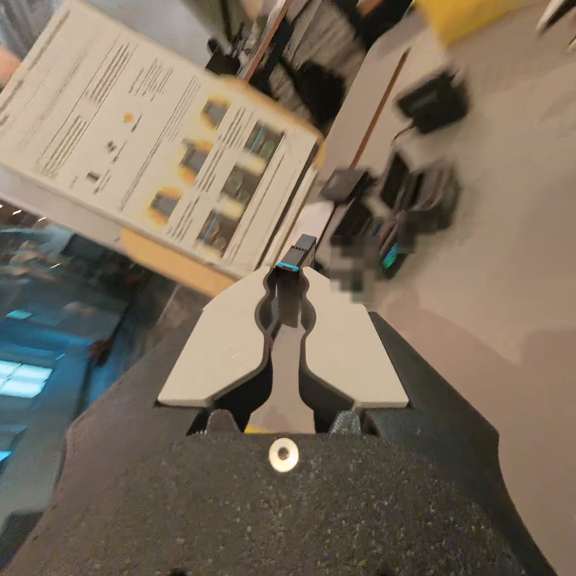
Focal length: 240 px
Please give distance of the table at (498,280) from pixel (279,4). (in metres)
About 2.382 m apart.

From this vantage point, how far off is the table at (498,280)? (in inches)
Approximately 9.9 in.

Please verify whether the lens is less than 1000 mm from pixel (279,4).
No.

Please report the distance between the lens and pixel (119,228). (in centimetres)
I'd say 330.6 cm.

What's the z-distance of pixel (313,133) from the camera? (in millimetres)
Estimated at 434 mm.

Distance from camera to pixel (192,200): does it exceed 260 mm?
Yes.

